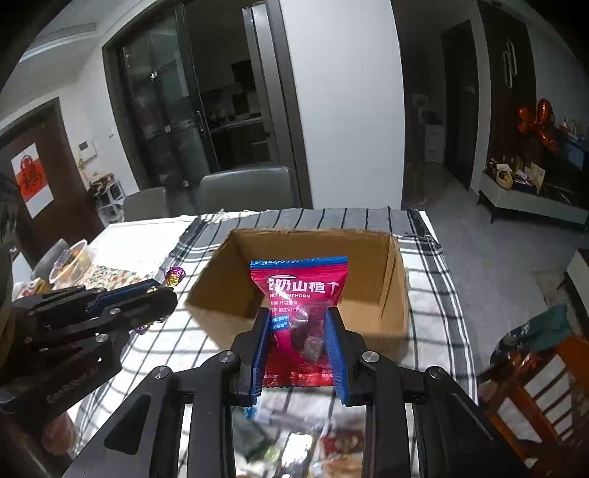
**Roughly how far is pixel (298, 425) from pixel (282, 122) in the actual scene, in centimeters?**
149.0 cm.

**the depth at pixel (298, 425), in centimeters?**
22.4 cm.

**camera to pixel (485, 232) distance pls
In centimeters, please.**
148.8 cm.

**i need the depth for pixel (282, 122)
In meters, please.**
1.275 m.

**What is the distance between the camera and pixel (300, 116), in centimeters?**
113.7 cm.

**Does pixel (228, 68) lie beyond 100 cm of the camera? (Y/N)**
Y.

